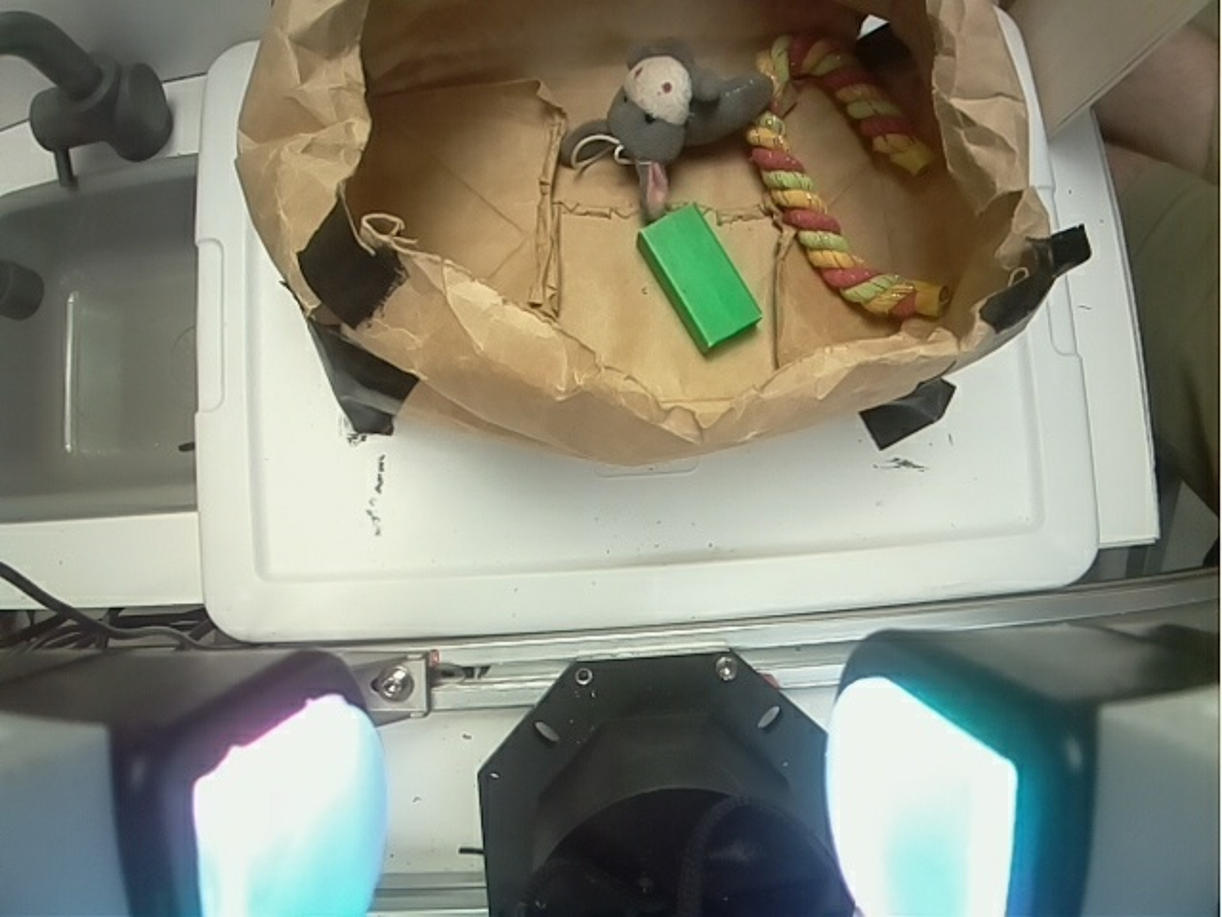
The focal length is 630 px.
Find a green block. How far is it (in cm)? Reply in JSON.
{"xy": [690, 262], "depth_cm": 27.7}
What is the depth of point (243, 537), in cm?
28.3
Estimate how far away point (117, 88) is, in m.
0.282
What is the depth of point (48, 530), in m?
0.311
